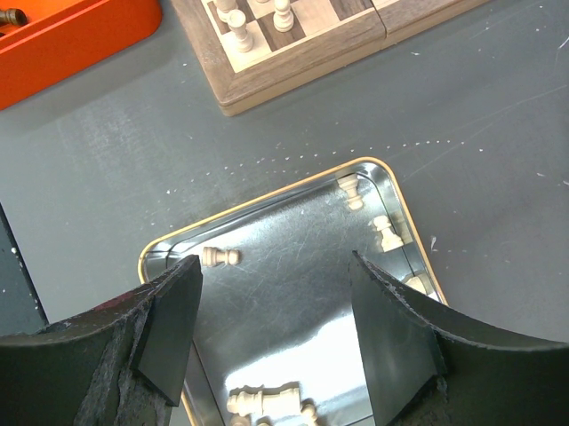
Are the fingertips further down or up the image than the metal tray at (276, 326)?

up

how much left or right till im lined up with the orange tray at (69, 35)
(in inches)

6.2 inches to the left

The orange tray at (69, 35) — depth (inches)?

10.3 inches

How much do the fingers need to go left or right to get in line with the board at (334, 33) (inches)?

1.7 inches to the right

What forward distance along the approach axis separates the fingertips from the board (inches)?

8.0 inches

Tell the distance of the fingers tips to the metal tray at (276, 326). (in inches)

5.6 inches

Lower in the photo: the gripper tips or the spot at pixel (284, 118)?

the gripper tips

